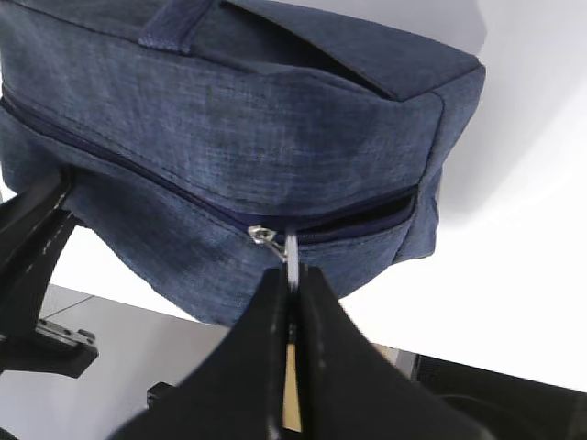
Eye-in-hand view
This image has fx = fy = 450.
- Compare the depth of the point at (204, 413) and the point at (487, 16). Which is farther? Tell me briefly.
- Looks like the point at (487, 16).
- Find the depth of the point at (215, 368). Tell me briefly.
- Depth: 7.3cm.
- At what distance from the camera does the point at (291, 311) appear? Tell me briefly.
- 10.6cm or so.
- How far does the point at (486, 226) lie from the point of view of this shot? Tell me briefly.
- Close to 30.0cm.
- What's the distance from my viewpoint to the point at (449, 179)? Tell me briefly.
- That's 30.5cm.
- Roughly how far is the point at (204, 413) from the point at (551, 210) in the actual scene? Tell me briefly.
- About 27.5cm apart.
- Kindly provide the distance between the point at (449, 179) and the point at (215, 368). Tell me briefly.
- Just about 26.3cm.
